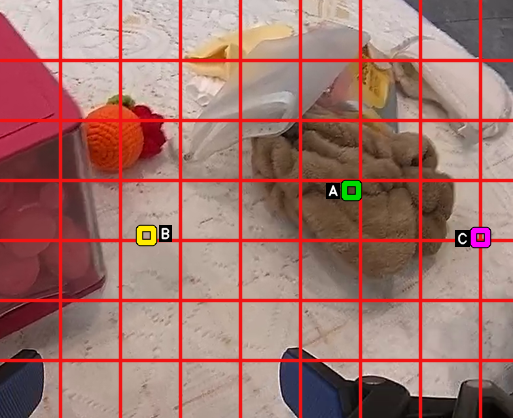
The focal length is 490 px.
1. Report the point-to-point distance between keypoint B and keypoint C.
Approx. 23.4 cm
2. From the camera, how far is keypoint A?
Approx. 25.1 cm
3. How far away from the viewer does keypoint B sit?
Approx. 28.2 cm
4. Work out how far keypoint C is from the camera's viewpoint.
Approx. 32.8 cm
